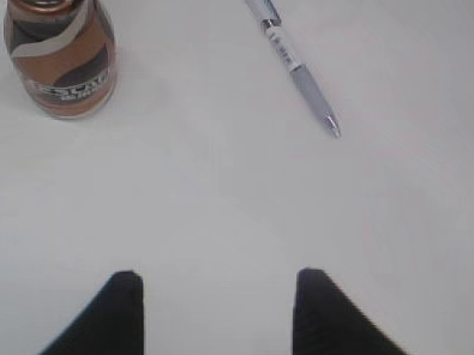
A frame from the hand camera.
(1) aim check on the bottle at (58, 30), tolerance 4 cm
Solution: No.
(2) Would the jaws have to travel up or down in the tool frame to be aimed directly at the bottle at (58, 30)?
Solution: Move up.
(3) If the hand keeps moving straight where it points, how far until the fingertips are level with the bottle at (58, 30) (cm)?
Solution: 17.9 cm from the fingertips.
